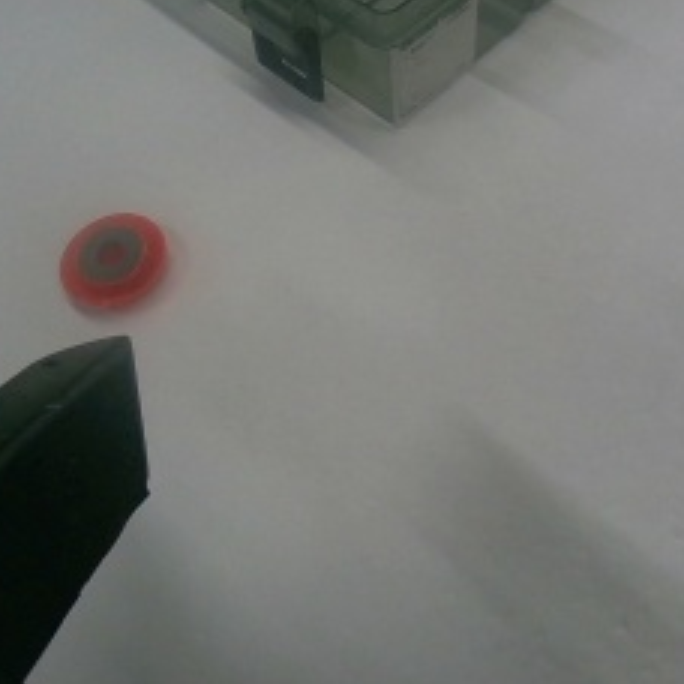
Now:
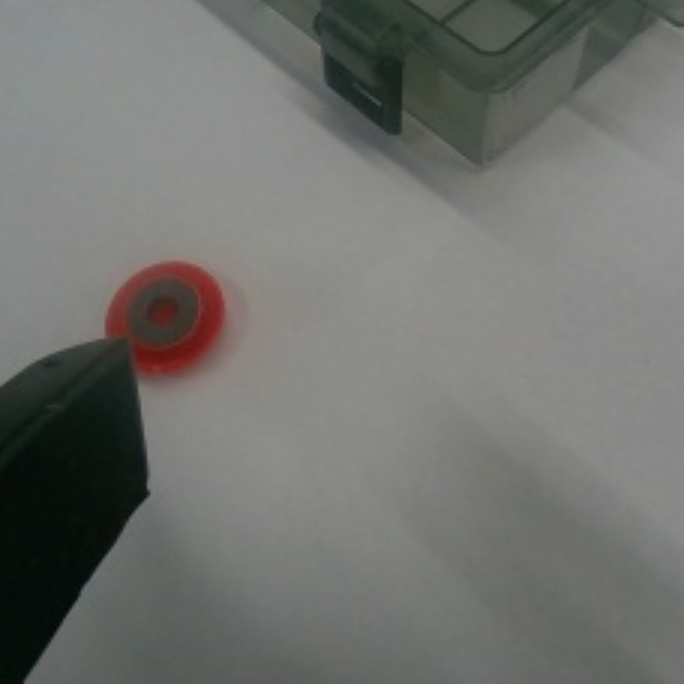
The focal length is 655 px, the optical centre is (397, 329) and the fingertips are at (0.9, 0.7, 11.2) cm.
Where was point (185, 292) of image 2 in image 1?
[131, 238]
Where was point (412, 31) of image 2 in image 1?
[322, 2]
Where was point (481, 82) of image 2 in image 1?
[381, 40]
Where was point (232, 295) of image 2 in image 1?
[174, 240]
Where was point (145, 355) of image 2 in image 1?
[94, 292]
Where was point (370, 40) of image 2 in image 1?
[287, 12]
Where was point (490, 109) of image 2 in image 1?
[393, 65]
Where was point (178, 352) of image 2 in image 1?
[124, 289]
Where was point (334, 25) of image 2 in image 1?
[258, 4]
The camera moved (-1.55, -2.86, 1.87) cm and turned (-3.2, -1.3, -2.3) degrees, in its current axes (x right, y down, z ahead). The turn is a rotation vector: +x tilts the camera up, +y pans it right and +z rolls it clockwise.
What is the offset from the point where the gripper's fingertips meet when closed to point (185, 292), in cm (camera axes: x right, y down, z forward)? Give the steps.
Same point in image 1: (131, 238)
Lens distortion: small
Corrected for the turn = (131, 238) rotated by (3.2, 1.3, 2.3) degrees = (150, 191)
Disparity in y = 191 − 292 = -101 px
Pixels from centre = 191 − 329 = -138 px
Depth = (focal length × move down − pixels from centre × move ahead) ÷ disparity = (655 × (-2.86) − (-138) × 1.87) ÷ (-101) = (-1873.3 − (-258.06)) ÷ (-101) = -1615.24 ÷ (-101) = 16.0 cm
Right of the camera = (x − centre x) × depth ÷ focal length = (185 − 397) × 16.0 ÷ 655 = -5.2 cm
Down from the camera = (y − centre y) × depth ÷ focal length = (292 − 329) × 16.0 ÷ 655 = -0.9 cm
Offset = (right, down, depth) − fingertips = (-5.2, -0.9, 16.0) − (0.9, 0.7, 11.2) = (-6.1, -1.6, 4.8) cm
Would closing now pinch that exact spot? no
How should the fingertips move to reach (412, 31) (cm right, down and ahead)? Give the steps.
Same point in image 1: (322, 2)
Lens distortion: small
Corrected for the turn = (322, 2) rotated by (3.2, 1.3, 2.3) degrees = (349, -47)
Disparity in y = -47 − 31 = -78 px
Pixels from centre = -47 − 329 = -376 px
Depth = (focal length × move down − pixels from centre × move ahead) ÷ disparity = (655 × (-2.86) − (-376) × 1.87) ÷ (-78) = (-1873.3 − (-703.12)) ÷ (-78) = -1170.18 ÷ (-78) = 15.0 cm
Right of the camera = (x − centre x) × depth ÷ focal length = (412 − 397) × 15.0 ÷ 655 = 0.3 cm
Down from the camera = (y − centre y) × depth ÷ focal length = (31 − 329) × 15.0 ÷ 655 = -6.8 cm
Offset = (right, down, depth) − fingertips = (0.3, -6.8, 15.0) − (0.9, 0.7, 11.2) = (-0.6, -7.5, 3.8) cm
Would closing now pinch that exact spot? no
